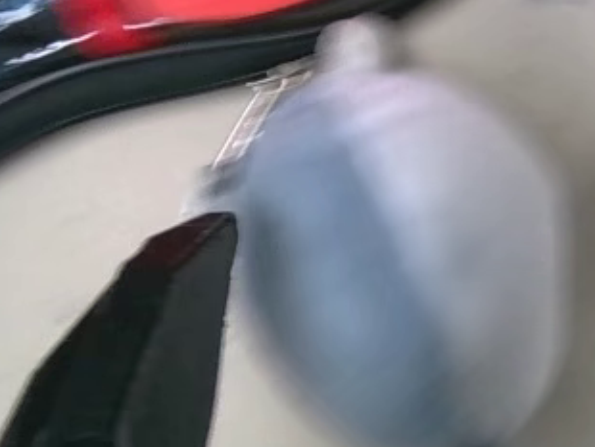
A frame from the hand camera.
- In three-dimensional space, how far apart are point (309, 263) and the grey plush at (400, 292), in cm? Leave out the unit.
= 1.7
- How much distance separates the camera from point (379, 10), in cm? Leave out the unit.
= 18.5
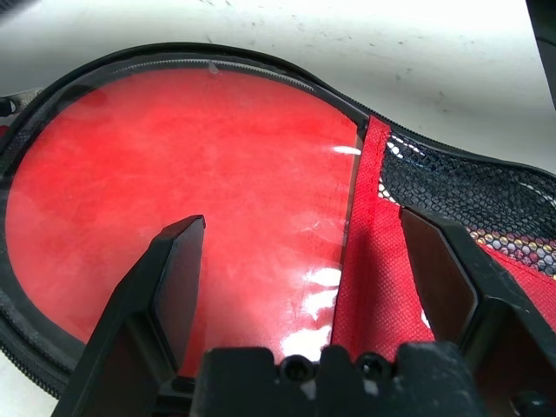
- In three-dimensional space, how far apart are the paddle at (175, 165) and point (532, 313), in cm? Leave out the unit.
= 9.4
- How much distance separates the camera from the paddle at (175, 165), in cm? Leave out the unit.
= 10.5
